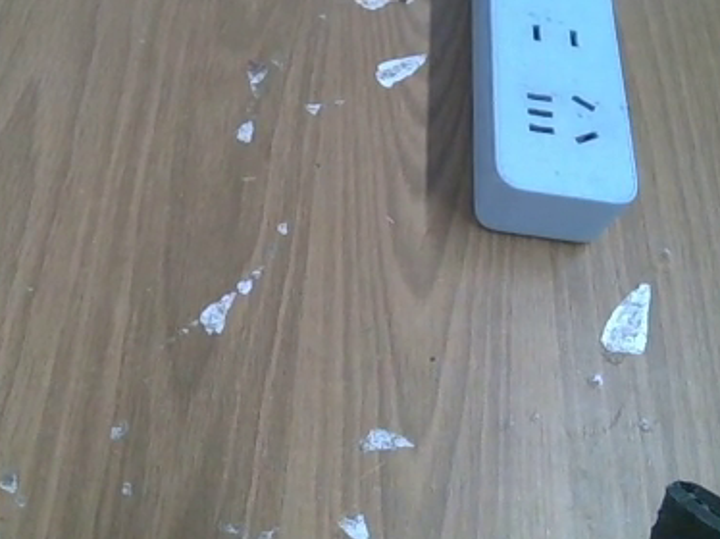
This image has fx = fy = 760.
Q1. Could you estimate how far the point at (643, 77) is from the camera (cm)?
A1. 29.1 centimeters

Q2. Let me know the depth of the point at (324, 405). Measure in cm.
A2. 20.8 centimeters

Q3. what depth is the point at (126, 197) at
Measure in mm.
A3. 229 millimeters

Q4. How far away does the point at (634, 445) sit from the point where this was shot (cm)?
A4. 21.8 centimeters

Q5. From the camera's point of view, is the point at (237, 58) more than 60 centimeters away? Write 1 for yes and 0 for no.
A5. 0

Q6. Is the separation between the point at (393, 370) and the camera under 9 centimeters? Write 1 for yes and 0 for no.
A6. 0

